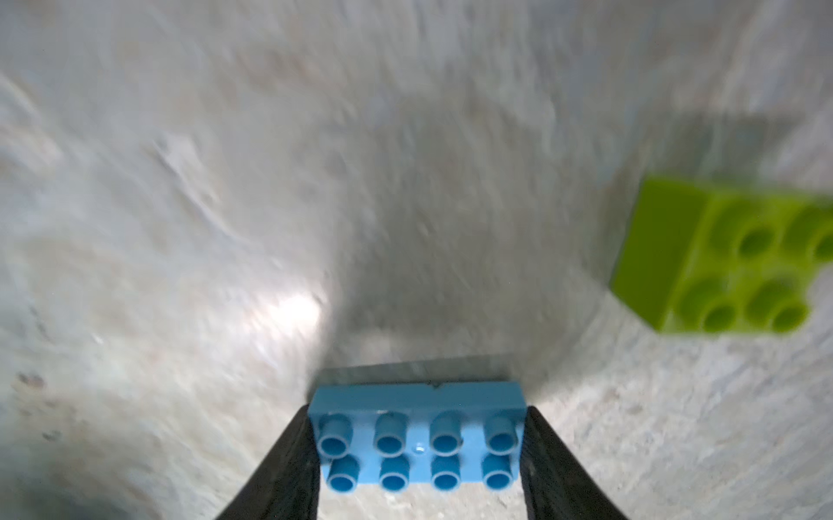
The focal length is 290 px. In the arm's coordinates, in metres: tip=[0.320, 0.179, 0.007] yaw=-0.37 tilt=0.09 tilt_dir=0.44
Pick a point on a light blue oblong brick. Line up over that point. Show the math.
Light blue oblong brick: at (417, 431)
Spot straight below the gripper: (426, 423)
Error right in the picture ≈ -0.003 m
Error up in the picture ≈ 0.003 m
Picture right, in the arm's axes = (cos(yaw), sin(yaw)) = (cos(-0.37), sin(-0.37)) = (0.932, -0.362)
Picture up, in the arm's axes = (-sin(yaw), cos(yaw)) = (0.362, 0.932)
Move = error right × picture right + error up × picture up = -0.003 × (0.932, -0.362) + 0.003 × (0.362, 0.932) = (-0.002, 0.004) m
Target = tip + move = (0.320, 0.179) + (-0.002, 0.004) = (0.318, 0.183) m
Length of the move = √((-0.002)² + 0.004²) = 0.004 m
Already lined up (within 0.02 m)? 0.004 < 0.02, so yes
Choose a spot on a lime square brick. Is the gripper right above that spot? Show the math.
Lime square brick: at (720, 257)
Spot straight below the gripper: (426, 423)
Error right in the picture ≈ 0.063 m
Error up in the picture ≈ 0.060 m
Picture right, in the arm's axes = (cos(yaw), sin(yaw)) = (cos(-0.37), sin(-0.37)) = (0.932, -0.362)
Picture up, in the arm's axes = (-sin(yaw), cos(yaw)) = (0.362, 0.932)
Move = error right × picture right + error up × picture up = 0.063 × (0.932, -0.362) + 0.060 × (0.362, 0.932) = (0.080, 0.033) m
Target = tip + move = (0.320, 0.179) + (0.080, 0.033) = (0.400, 0.212) m
Length of the move = √(0.080² + 0.033²) = 0.087 m
Lined up (within 0.02 m)? 0.087 ≥ 0.02, so no
